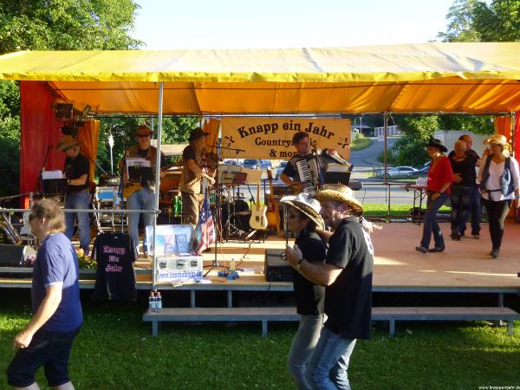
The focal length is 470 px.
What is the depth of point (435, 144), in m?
6.975
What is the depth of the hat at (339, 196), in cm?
297.0
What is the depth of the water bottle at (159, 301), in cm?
512.0
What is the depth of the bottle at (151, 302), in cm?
512.0
